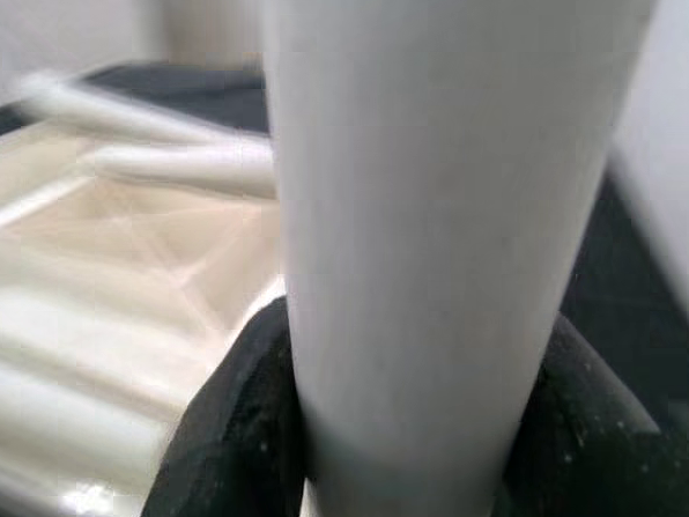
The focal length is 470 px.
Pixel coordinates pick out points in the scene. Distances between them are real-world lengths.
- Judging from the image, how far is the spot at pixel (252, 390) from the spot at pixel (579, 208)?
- about 47 mm
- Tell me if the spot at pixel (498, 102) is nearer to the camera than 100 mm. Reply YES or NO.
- YES
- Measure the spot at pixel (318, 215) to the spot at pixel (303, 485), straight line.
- about 44 mm
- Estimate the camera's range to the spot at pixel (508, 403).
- about 60 mm
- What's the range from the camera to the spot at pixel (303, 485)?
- about 74 mm
